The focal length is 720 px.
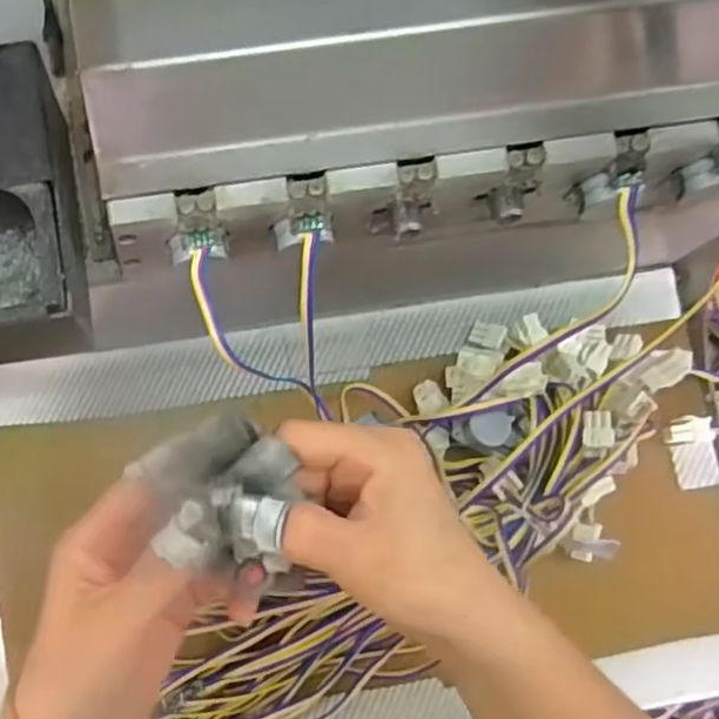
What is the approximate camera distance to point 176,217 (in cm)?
28.7

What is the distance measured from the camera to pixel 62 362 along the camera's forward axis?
418 millimetres

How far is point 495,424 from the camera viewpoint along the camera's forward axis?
1.450ft

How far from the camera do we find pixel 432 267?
550mm

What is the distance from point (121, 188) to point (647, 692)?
0.430m

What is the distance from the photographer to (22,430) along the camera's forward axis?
404 millimetres

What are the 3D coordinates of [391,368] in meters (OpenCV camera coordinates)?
(0.015, 0.009, 0.477)

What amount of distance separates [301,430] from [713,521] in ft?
1.090

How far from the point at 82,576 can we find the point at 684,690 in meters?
0.393

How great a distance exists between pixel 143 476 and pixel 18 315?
0.079 metres

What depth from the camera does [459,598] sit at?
0.863ft

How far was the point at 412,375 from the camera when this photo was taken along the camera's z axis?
475 mm

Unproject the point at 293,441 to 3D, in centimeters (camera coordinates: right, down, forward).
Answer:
(-2.7, 3.2, 27.2)

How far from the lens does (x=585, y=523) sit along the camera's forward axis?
467 mm

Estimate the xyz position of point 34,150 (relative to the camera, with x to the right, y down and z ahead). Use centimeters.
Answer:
(-12.7, -8.0, 27.2)

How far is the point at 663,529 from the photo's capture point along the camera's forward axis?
50.0 centimetres
